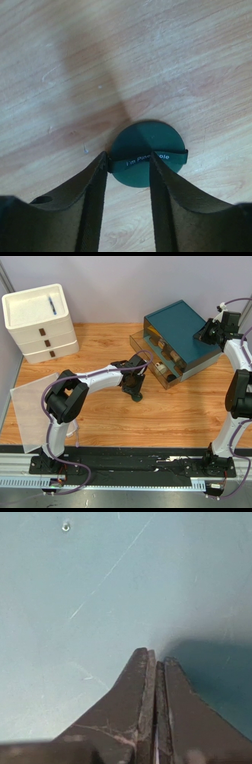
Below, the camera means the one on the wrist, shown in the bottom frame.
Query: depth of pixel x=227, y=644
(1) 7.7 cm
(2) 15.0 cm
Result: 2
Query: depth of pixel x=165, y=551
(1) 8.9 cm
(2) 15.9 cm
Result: 2
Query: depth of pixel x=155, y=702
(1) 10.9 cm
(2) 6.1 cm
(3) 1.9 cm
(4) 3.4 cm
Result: 1
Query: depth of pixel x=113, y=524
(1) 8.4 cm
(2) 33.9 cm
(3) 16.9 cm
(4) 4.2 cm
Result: 3
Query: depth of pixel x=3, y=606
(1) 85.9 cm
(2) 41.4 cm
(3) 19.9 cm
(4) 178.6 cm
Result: 3
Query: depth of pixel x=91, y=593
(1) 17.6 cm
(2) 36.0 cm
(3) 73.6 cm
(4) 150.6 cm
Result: 1
